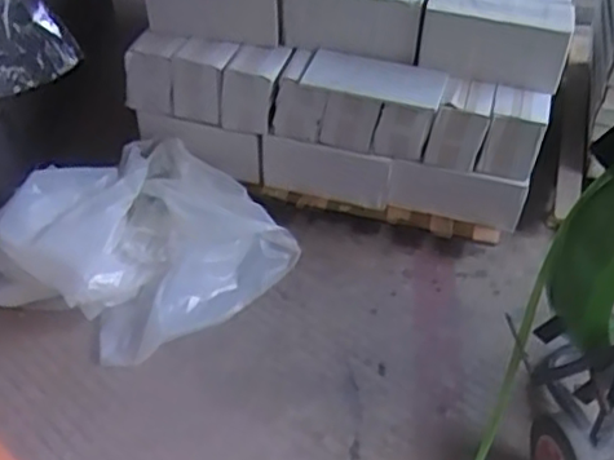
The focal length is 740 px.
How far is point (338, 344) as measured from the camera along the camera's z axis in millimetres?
1670

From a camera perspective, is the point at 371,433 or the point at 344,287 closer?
the point at 371,433

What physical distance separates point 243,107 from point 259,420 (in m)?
0.776

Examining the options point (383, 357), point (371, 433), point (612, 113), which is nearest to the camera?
point (371, 433)

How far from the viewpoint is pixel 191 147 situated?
1.970 metres

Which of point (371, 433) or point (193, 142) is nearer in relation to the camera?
point (371, 433)

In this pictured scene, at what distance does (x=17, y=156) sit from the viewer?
1.997m

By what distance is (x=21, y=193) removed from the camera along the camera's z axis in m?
1.813

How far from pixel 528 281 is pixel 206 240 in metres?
0.784

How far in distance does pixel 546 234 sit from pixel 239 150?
2.716 ft

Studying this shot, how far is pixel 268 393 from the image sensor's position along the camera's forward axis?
158.4 cm

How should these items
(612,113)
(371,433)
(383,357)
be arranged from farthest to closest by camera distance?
(612,113) > (383,357) > (371,433)

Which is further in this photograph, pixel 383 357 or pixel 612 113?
pixel 612 113

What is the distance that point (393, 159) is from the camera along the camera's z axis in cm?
177.1

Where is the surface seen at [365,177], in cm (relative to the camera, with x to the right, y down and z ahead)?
(14.5, -13.1, 184.0)

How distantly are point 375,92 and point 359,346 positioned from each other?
22.88 inches

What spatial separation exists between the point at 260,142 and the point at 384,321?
0.557 meters

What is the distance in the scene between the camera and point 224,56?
74.09 inches

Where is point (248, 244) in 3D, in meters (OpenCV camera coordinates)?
(-0.143, 0.037, 1.827)

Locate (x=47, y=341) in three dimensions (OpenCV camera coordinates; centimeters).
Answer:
(-58.6, 25.3, 169.1)

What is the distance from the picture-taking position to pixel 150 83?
1.934 m

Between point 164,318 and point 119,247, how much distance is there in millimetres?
228

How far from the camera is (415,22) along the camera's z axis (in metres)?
1.776
